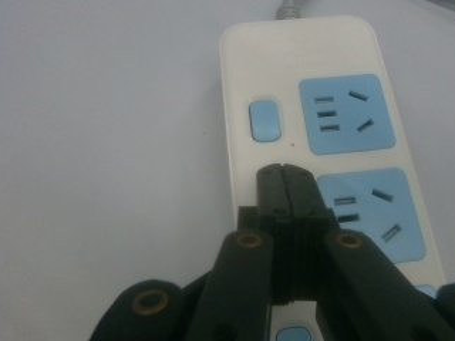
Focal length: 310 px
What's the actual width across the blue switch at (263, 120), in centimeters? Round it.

1 cm.

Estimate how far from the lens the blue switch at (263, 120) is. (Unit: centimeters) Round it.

12 cm.

